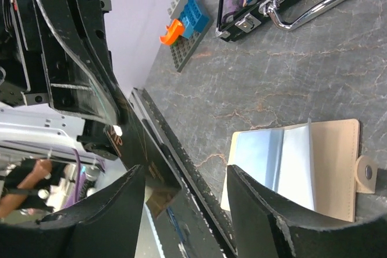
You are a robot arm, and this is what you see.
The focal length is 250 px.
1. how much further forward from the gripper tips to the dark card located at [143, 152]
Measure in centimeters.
approx. 2 centimeters
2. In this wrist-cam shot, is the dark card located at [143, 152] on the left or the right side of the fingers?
left
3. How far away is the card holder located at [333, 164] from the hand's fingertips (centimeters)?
approx. 15 centimeters
